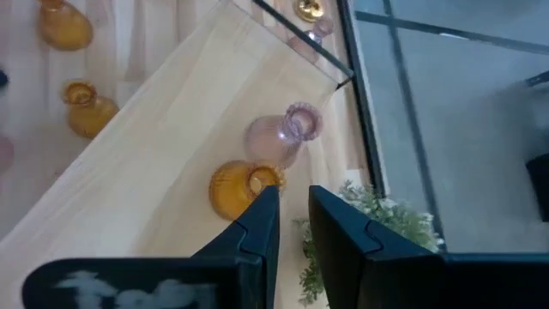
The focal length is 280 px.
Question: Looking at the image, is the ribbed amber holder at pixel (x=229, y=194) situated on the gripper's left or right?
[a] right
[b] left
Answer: b

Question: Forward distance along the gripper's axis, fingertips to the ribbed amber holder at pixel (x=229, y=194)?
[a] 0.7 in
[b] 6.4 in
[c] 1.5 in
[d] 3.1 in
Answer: b

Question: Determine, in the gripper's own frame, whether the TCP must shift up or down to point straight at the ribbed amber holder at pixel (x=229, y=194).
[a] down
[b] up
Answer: a

